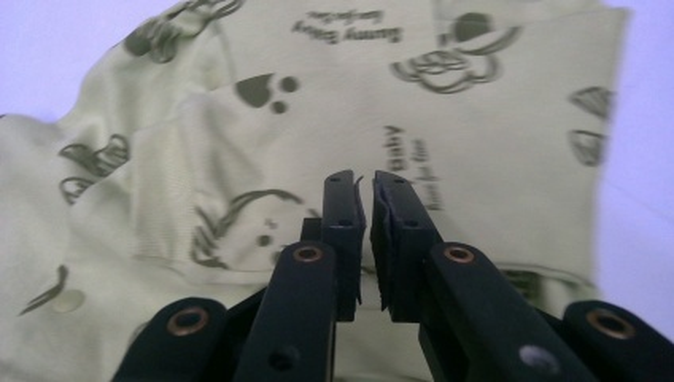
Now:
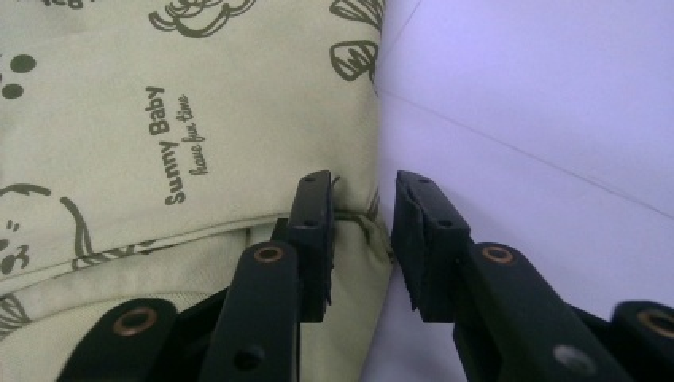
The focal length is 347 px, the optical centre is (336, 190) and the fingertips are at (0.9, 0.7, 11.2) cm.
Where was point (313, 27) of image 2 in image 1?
[553, 111]
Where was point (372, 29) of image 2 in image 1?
[604, 124]
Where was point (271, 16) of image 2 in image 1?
[513, 91]
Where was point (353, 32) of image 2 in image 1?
[590, 124]
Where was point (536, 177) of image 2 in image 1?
out of view
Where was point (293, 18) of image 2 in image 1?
[534, 97]
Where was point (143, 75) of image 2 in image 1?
[386, 115]
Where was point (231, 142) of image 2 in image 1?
[462, 187]
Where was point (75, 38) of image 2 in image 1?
[332, 71]
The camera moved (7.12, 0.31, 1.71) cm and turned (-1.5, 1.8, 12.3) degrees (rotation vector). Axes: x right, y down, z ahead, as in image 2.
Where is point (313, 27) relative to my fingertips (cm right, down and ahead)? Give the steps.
In image 1: (553, 111)
Lens distortion: small
Without the rotation = (553, 111) rotated by (1.5, -1.8, -12.3) degrees = (517, 60)
Shift in x = 517 − 313 = 204 px
Pixels from centre = 517 − 336 = 181 px
Depth = (focal length × move right − pixels from centre × move ahead) / shift = (347 × 7.12 − 181 × 1.71) / 204 = (2470.64 − 309.51) / 204 = 2161.13 / 204 = 10.6 cm
Right of the camera = (x − centre x) × depth / focal length = (313 − 336) × 10.6 / 347 = -0.7 cm
Down from the camera = (y − centre y) × depth / focal length = (27 − 190) × 10.6 / 347 = -5.0 cm
From the fingertips = (right, down, depth) − fingertips = (-0.7, -5.0, 10.6) − (0.9, 0.7, 11.2) = (-1.6, -5.7, -0.6) cm
Would the fingertips close on that exact spot? no
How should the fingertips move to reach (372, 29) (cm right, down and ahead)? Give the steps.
In image 1: (604, 124)
Lens distortion: small
Without the rotation = (604, 124) rotated by (1.5, -1.8, -12.3) degrees = (568, 62)
Shift in x = 568 − 372 = 196 px
Pixels from centre = 568 − 336 = 232 px
Depth = (focal length × move right − pixels from centre × move ahead) / shift = (347 × 7.12 − 232 × 1.71) / 196 = (2470.64 − 396.72) / 196 = 2073.92 / 196 = 10.6 cm
Right of the camera = (x − centre x) × depth / focal length = (372 − 336) × 10.6 / 347 = 1.1 cm
Down from the camera = (y − centre y) × depth / focal length = (29 − 190) × 10.6 / 347 = -4.9 cm
From the fingertips = (right, down, depth) − fingertips = (1.1, -4.9, 10.6) − (0.9, 0.7, 11.2) = (0.2, -5.6, -0.6) cm
Would the fingertips close on that exact spot? no
